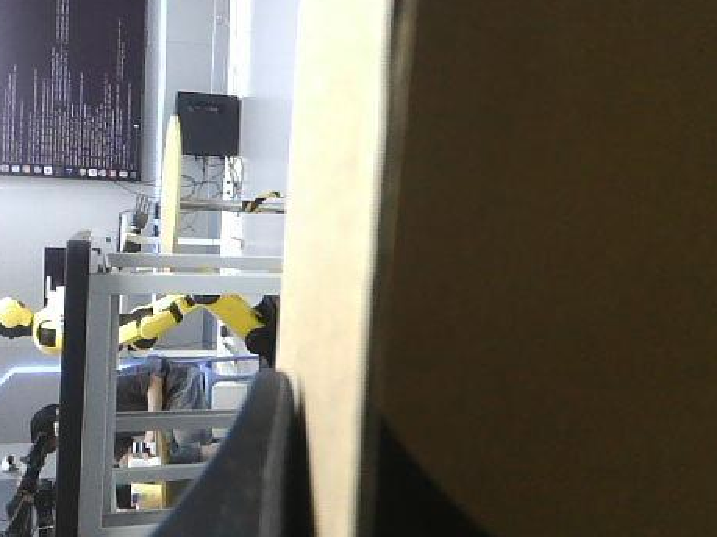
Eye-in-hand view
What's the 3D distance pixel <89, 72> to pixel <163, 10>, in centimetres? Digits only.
50.7

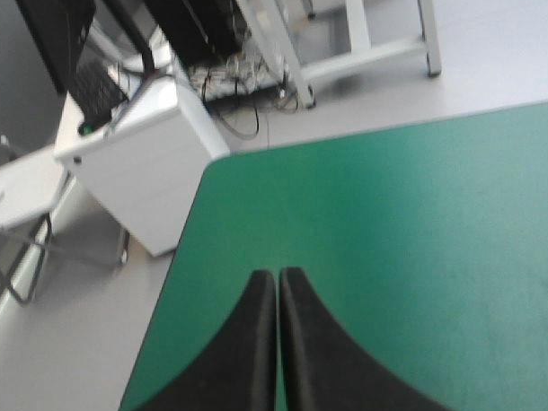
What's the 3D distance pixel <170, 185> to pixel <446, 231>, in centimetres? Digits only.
122.1

